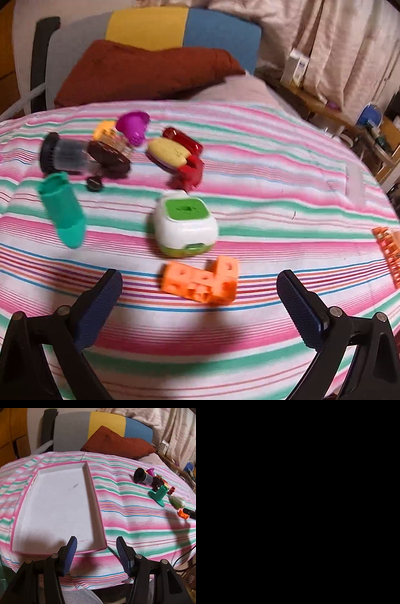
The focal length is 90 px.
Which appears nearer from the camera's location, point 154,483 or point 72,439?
point 154,483

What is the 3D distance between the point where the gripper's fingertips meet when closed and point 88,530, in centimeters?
5.3

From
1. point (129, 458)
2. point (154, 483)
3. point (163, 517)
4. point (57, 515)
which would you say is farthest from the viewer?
point (129, 458)

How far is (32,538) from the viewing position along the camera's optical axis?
150 millimetres

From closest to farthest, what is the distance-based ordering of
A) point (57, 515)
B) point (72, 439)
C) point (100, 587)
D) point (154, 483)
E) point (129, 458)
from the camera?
point (100, 587) → point (57, 515) → point (154, 483) → point (129, 458) → point (72, 439)

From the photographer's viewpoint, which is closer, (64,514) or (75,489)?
(64,514)

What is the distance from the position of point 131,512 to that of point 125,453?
0.488 m

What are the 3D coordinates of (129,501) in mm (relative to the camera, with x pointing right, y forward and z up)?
(88, 252, 13)

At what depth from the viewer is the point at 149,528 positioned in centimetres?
19.9

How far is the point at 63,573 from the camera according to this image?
56 mm

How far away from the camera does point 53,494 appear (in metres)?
0.229

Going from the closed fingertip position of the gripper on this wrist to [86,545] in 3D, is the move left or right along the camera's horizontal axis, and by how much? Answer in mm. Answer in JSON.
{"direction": "left", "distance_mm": 19}

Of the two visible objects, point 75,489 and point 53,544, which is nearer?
point 53,544

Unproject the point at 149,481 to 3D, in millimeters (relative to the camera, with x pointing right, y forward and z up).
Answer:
(197, 307, 97)

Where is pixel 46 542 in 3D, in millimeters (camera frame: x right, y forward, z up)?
(-102, 151, -71)

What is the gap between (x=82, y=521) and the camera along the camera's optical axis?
18.8 cm

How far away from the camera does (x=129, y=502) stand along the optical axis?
0.820ft

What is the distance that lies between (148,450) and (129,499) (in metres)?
0.599

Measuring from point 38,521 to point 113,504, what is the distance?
0.613ft

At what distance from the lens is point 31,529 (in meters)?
0.163

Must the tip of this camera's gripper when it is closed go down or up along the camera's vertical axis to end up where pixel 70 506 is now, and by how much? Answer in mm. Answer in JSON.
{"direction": "up", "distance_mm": 45}

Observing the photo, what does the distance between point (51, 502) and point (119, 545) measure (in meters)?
0.191

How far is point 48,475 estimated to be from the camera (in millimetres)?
286

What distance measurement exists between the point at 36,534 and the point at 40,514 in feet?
0.167

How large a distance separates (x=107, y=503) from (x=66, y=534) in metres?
0.121

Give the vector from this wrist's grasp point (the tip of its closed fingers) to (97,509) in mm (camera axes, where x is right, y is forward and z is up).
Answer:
(2, 54, 37)

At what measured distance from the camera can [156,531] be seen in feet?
0.646
